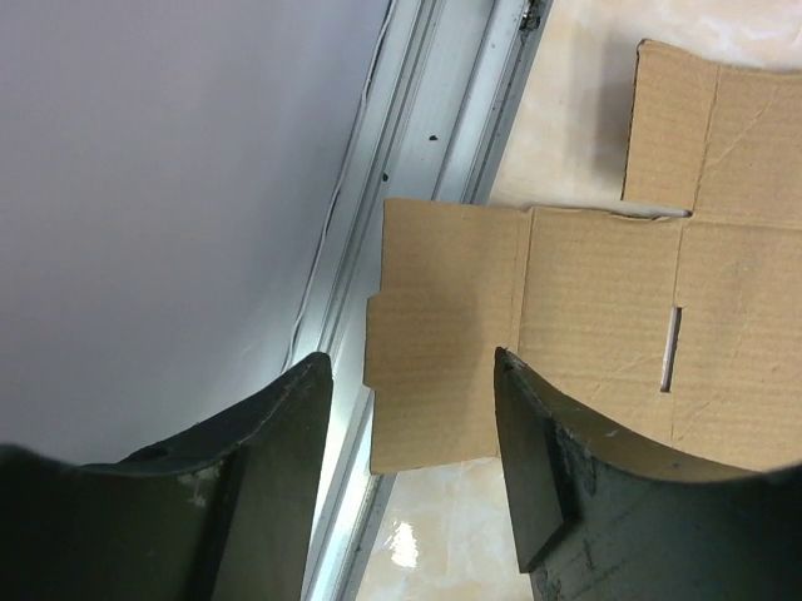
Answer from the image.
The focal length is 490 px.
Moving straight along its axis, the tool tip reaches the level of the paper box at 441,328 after 1.2 cm.
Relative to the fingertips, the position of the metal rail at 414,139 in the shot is higher.
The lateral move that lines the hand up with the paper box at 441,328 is 1.0 cm right.
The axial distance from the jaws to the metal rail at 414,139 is 9.7 cm.
